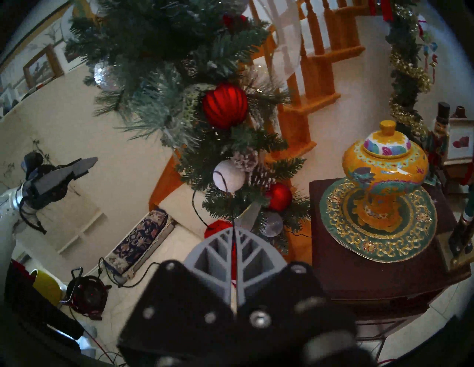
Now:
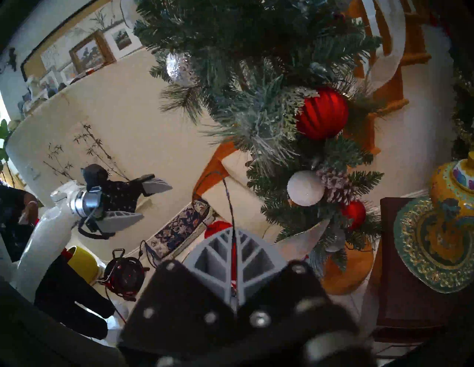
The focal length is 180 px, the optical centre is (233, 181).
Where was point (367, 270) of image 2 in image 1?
hidden
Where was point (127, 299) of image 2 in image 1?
[94, 319]
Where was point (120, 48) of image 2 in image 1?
[69, 61]
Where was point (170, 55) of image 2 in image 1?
[96, 65]
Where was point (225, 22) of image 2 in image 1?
[136, 33]
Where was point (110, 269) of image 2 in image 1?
[71, 289]
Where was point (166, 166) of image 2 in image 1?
[118, 177]
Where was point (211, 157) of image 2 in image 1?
[164, 167]
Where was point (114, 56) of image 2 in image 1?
[62, 69]
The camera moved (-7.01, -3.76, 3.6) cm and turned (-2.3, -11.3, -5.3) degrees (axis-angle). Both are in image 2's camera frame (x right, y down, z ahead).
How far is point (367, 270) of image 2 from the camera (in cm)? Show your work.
Same point in image 1: hidden, so can't triangulate
Depth by eye ≈ 70.6 cm
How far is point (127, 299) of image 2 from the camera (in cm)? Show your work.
Same point in image 1: (94, 319)
Lens distortion: too large to triangulate
Depth by eye ≈ 128.8 cm
